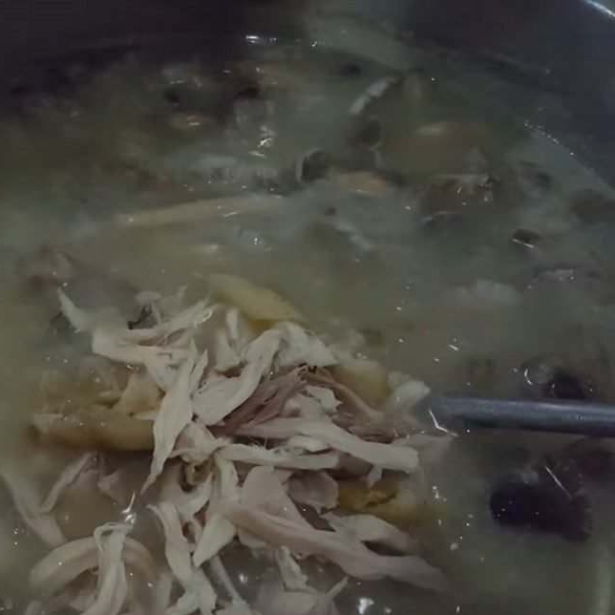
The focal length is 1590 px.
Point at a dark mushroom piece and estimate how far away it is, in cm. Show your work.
Location: (544, 500)
Edge pixels: (492, 491), (589, 509)
Span in pixels = sqrt((589 - 492)^2 + (509 - 491)^2) = 99 px
Actual span ≈ 3.0 cm
Depth = focal length * actual span / span in pixels = 1590 * 3.0 / 99 = 48.2 cm
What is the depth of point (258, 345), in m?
0.489
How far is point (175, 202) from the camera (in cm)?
56.7
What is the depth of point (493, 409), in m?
0.486
